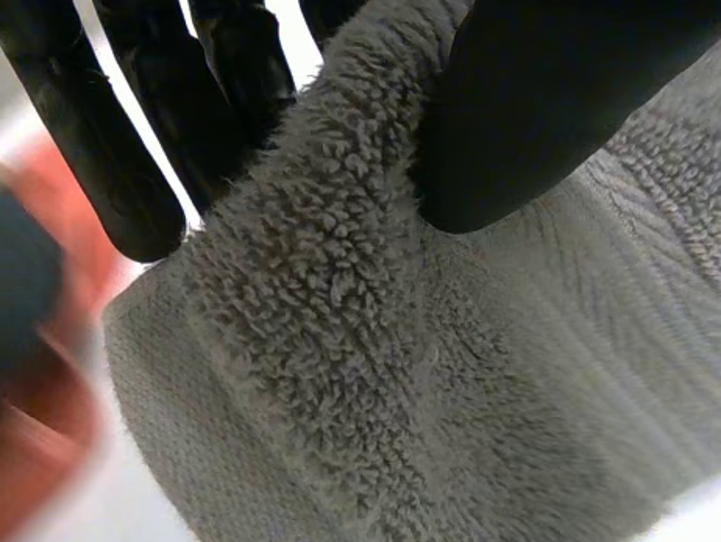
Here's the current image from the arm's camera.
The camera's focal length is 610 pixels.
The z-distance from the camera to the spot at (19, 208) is 281 mm.
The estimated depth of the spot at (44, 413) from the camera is 248 mm.
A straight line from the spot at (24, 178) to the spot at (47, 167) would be 19 mm long.
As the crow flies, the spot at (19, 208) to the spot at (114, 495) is 143 mm.
